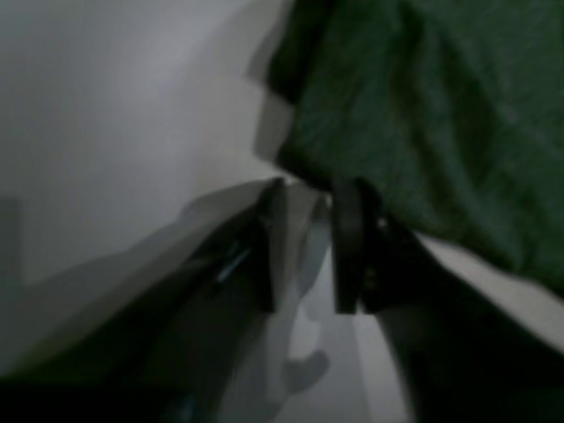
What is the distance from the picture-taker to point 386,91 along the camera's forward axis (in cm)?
12.8

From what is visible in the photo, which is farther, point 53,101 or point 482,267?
point 482,267

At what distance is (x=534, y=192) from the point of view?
14.5 centimetres

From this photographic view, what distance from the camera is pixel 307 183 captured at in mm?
121

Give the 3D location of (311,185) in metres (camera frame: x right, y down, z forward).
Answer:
(0.011, -0.010, 0.122)

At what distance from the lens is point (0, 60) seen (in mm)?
96

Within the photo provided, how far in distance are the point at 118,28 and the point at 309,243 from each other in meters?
0.094

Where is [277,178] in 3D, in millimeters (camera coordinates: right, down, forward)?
(-1, -12, 119)

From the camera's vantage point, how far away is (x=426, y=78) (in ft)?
0.431

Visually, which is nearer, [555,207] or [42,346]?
[42,346]

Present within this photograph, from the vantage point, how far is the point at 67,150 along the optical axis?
102 millimetres

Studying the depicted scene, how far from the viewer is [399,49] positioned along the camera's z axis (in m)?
0.128

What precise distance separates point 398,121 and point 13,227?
13.7 centimetres

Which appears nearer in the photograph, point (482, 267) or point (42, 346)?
point (42, 346)

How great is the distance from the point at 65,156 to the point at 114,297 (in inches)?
1.79

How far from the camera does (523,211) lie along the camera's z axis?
14.5 centimetres

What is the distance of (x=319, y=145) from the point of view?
0.393ft

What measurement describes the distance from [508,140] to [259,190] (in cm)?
12.0

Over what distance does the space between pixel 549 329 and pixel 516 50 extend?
147 mm

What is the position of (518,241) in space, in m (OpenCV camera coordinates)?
(0.116, 0.015, 0.144)

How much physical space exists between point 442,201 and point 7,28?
0.159 meters
